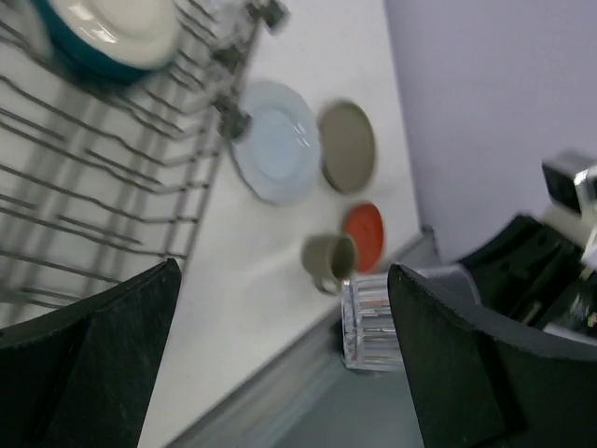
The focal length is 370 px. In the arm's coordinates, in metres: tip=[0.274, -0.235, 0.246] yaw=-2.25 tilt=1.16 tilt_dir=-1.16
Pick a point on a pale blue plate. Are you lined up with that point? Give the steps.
Pale blue plate: at (275, 154)
Spot straight below the gripper: (92, 257)
Gap right in the image: about 0.202 m
Gap up in the image: about 0.128 m
Image right, in the arm's axes = (cos(yaw), sin(yaw)) = (cos(-2.25), sin(-2.25)) = (-0.628, -0.778)
Image up, in the arm's axes = (-sin(yaw), cos(yaw)) = (0.778, -0.628)
Move = gap right * image right + gap up * image up = 0.202 * (-0.628, -0.778) + 0.128 * (0.778, -0.628) = (-0.027, -0.238) m
Target = tip + move = (0.274, -0.235) + (-0.027, -0.238) = (0.247, -0.473) m
Length of the move = sqrt((-0.027)^2 + (-0.238)^2) = 0.240 m
Lined up (within 0.02 m)? 0.240 >= 0.02, so no
